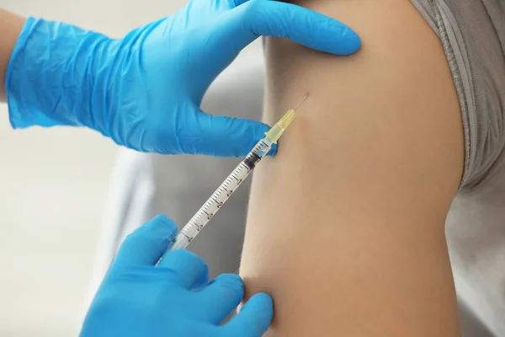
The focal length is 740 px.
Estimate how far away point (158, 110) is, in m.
0.358
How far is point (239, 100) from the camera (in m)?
0.449
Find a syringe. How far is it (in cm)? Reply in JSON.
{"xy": [233, 181], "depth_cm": 33.6}
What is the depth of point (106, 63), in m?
0.375
